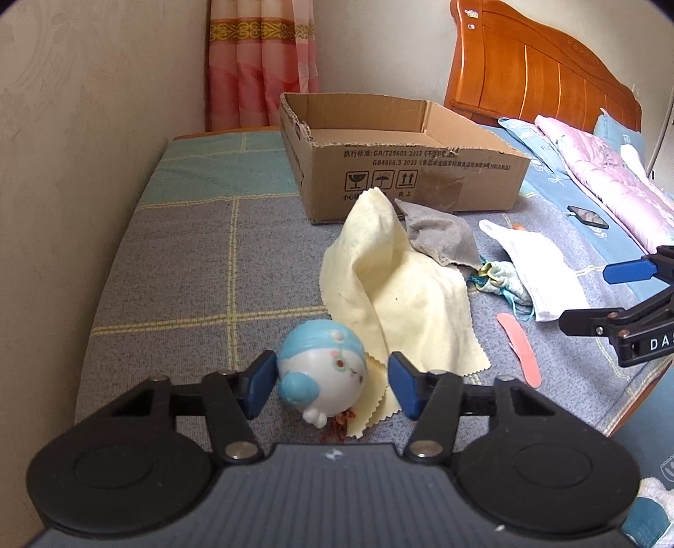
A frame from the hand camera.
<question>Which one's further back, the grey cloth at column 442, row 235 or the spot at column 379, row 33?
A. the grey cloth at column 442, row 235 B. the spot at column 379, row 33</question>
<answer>B</answer>
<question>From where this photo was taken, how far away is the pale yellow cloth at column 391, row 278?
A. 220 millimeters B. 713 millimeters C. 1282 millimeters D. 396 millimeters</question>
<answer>A</answer>
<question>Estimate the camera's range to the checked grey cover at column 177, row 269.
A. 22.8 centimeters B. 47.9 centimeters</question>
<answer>A</answer>
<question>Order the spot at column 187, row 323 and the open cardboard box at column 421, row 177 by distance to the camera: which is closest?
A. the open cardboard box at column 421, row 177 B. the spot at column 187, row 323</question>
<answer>B</answer>
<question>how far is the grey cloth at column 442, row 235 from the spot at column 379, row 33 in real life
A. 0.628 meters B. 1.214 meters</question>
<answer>B</answer>
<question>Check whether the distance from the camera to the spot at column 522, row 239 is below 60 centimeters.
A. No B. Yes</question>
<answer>B</answer>
